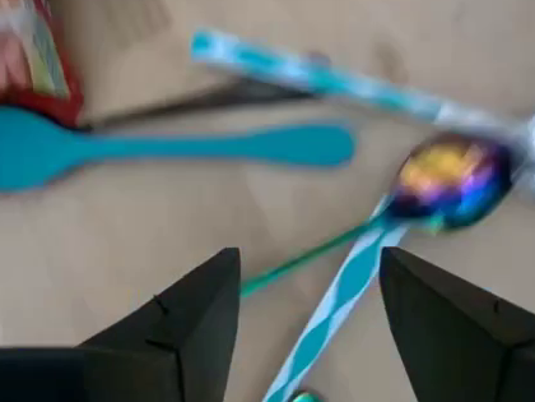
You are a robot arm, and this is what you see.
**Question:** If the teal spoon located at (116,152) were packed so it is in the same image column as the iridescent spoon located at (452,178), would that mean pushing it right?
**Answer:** yes

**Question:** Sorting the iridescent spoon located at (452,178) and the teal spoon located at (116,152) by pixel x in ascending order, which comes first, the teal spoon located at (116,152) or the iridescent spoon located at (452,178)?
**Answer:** the teal spoon

